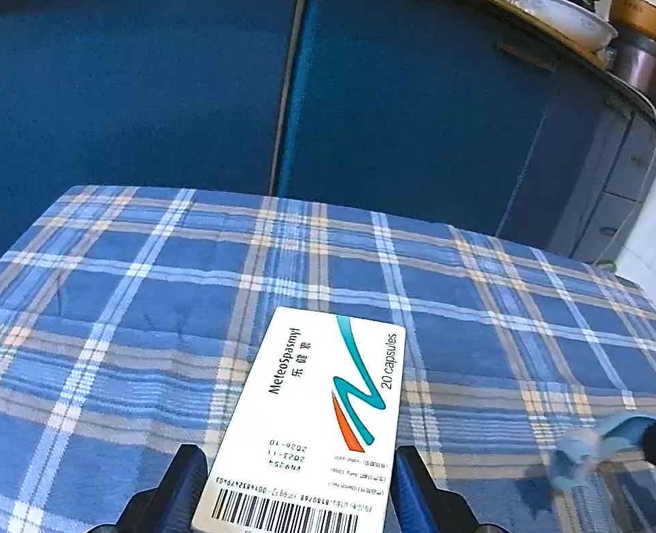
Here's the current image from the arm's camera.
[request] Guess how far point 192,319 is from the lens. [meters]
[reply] 0.199 meters
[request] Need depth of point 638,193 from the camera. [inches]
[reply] 39.6 inches
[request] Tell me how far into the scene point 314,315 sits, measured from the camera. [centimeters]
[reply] 15.1 centimeters
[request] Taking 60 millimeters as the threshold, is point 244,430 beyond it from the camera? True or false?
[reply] true
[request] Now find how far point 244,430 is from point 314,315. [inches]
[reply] 2.1 inches
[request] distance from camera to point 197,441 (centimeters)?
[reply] 14.3 centimeters
